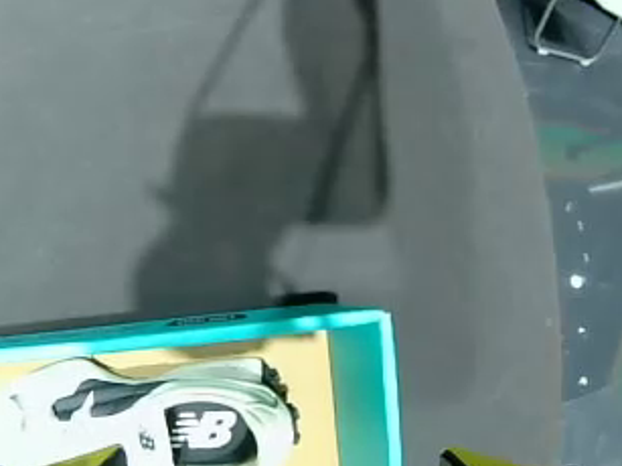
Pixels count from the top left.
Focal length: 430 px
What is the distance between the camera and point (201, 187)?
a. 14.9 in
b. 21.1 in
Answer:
a
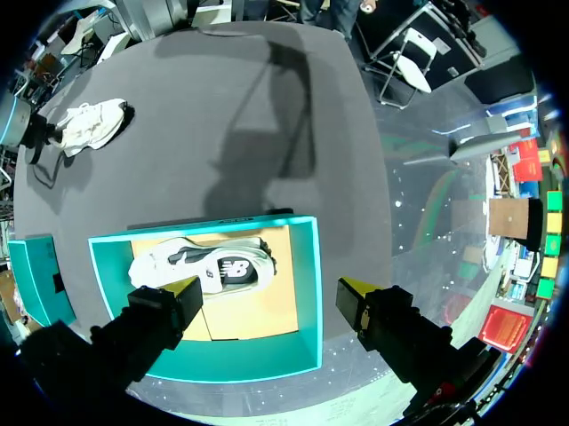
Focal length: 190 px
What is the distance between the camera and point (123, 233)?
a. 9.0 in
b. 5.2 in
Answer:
a
